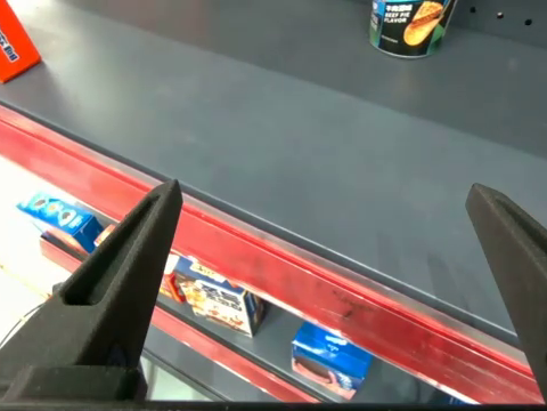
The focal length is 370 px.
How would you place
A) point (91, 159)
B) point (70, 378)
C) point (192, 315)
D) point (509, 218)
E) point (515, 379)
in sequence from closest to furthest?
point (70, 378) → point (509, 218) → point (515, 379) → point (91, 159) → point (192, 315)

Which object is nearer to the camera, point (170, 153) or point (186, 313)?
point (170, 153)

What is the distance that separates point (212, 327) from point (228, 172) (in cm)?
38.7

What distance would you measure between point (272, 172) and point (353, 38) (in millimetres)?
192

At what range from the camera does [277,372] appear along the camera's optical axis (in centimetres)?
53.4

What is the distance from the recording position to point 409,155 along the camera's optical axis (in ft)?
0.88

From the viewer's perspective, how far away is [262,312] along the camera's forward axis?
557mm

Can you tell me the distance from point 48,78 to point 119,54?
0.06 metres

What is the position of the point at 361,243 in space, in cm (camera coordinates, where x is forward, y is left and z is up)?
(22.5, -5.4, -2.4)

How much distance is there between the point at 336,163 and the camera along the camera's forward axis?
264 mm

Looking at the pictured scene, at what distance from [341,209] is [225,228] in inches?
2.97

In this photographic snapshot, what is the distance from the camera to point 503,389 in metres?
0.19

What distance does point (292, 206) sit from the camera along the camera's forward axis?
0.797 ft

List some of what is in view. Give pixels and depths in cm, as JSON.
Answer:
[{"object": "shelf", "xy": [313, 137], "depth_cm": 28.1}]

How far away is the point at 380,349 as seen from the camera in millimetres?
220

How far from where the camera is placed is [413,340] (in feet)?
0.68

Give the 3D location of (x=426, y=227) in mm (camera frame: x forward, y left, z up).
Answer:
(230, -98, -14)

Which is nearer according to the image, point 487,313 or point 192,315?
point 487,313
